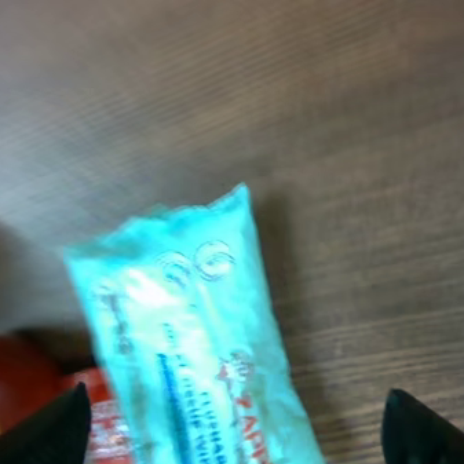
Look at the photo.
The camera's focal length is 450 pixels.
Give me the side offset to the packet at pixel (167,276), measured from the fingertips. 2.5 centimetres left, more or less.
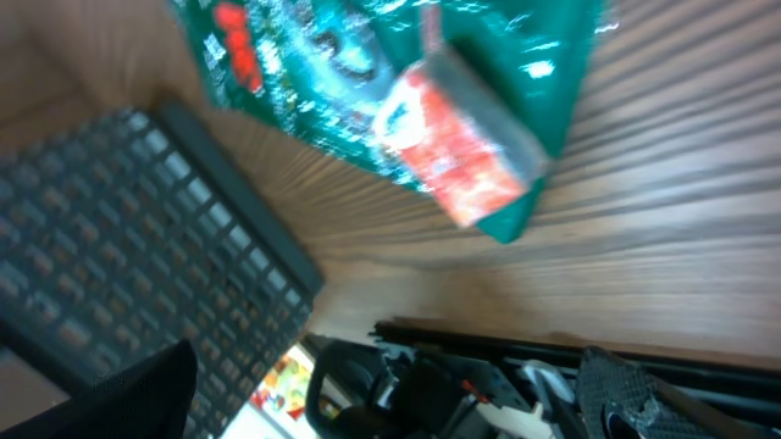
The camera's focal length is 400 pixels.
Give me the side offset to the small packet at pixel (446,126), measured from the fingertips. 2.5 centimetres right, more or less.
